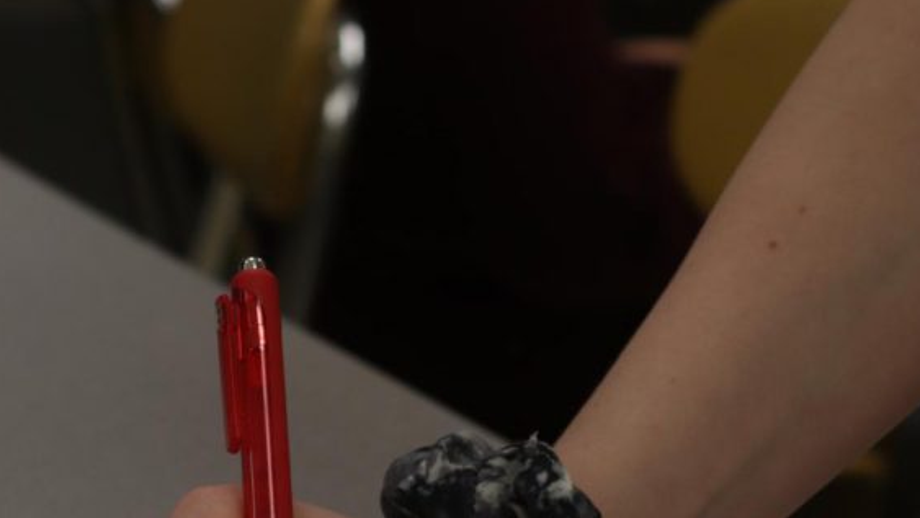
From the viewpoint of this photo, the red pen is 26.1 inches away.
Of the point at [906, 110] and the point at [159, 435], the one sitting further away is the point at [159, 435].
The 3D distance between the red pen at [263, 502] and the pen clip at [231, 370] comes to 1.3 inches.
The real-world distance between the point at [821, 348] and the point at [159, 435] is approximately 10.0 inches.
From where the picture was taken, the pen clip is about 26.7 inches away.
